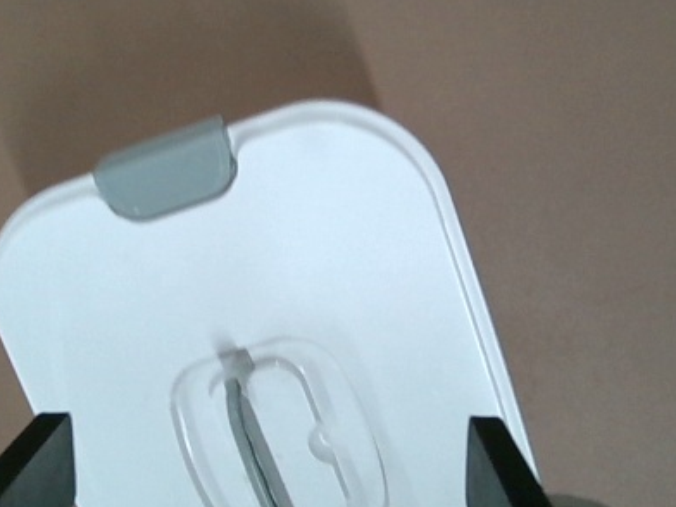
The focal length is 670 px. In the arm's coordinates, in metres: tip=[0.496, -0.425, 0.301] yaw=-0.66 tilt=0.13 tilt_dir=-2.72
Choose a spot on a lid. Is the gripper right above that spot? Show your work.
Lid: at (247, 304)
Spot straight below the gripper: (310, 266)
Offset right in the image ≈ -0.031 m
Offset up in the image ≈ -0.019 m
Image right, in the arm's axes = (cos(yaw), sin(yaw)) = (cos(-0.66), sin(-0.66)) = (0.790, -0.613)
Image up, in the arm's axes = (-sin(yaw), cos(yaw)) = (0.613, 0.790)
Move = offset right × image right + offset up × image up = -0.031 × (0.790, -0.613) + (-0.019) × (0.613, 0.790) = (-0.036, 0.004) m
New position = tip + move = (0.496, -0.425) + (-0.036, 0.004) = (0.460, -0.421) m
Distance to move = √((-0.036)² + 0.004²) = 0.036 m
Lined up (within 0.02 m)? 0.036 ≥ 0.02, so no
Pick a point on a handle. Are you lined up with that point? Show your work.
Handle: at (262, 471)
Spot straight below the gripper: (310, 266)
Offset right in the image ≈ -0.024 m
Offset up in the image ≈ -0.100 m
Image right, in the arm's axes = (cos(yaw), sin(yaw)) = (cos(-0.66), sin(-0.66)) = (0.790, -0.613)
Image up, in the arm's axes = (-sin(yaw), cos(yaw)) = (0.613, 0.790)
Move = offset right × image right + offset up × image up = -0.024 × (0.790, -0.613) + (-0.100) × (0.613, 0.790) = (-0.080, -0.064) m
New position = tip + move = (0.496, -0.425) + (-0.080, -0.064) = (0.416, -0.489) m
Distance to move = √((-0.080)² + (-0.064)²) = 0.102 m
Lined up (within 0.02 m)? 0.102 ≥ 0.02, so no
